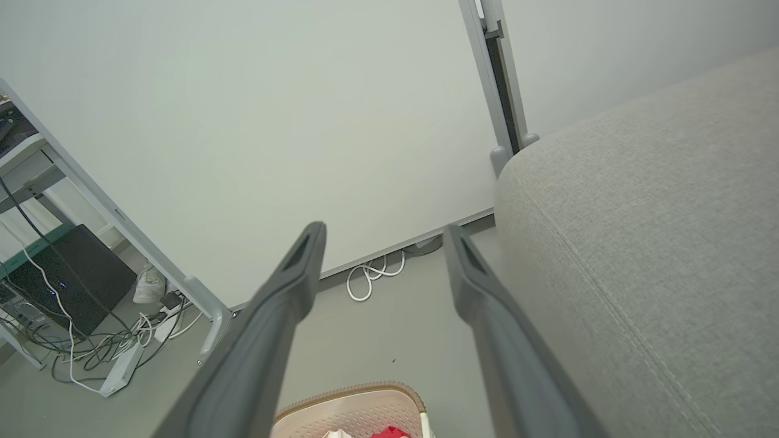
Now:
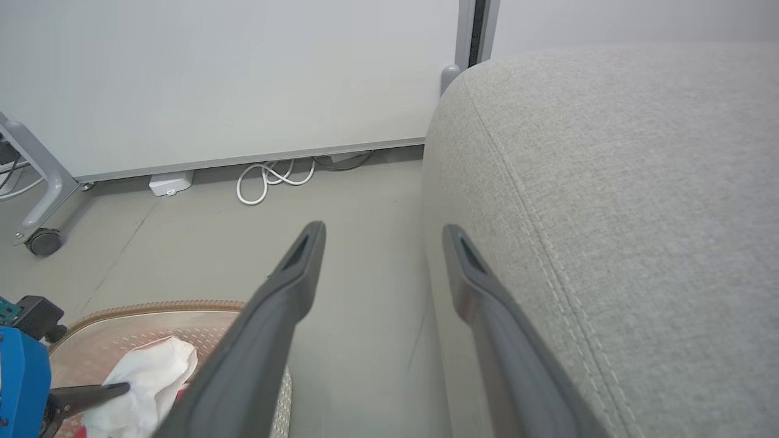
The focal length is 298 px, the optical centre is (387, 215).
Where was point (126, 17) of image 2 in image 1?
[260, 190]
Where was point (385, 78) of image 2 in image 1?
[445, 173]
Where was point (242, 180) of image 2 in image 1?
[350, 281]
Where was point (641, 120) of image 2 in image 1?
[649, 179]
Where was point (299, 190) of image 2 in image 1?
[396, 279]
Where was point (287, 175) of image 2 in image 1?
[384, 269]
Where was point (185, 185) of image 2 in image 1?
hidden
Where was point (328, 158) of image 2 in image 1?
[414, 246]
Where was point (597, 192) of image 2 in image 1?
[626, 243]
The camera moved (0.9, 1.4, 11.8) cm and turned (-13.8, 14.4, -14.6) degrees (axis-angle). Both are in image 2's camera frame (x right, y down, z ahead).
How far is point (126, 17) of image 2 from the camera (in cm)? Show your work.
Match in image 1: (260, 190)
Lens distortion: too large to triangulate
Depth by eye ≈ 48.4 cm
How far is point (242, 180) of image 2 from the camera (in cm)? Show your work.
Match in image 1: (350, 281)
Lens distortion: small
With the camera's turn undone = (350, 281) rotated by (13.8, -14.4, 14.6) degrees = (264, 189)
Parallax in x = 264 − 242 = 22 px
Pixels from centre = 264 − 387 = -123 px
Depth = (focal length × move right − pixels from centre × move ahead) / parallax = (298 × 0.9 − (-123) × 11.8) / 22 = (268.2 − (-1451.4)) / 22 = 1719.6 / 22 = 78.2 cm
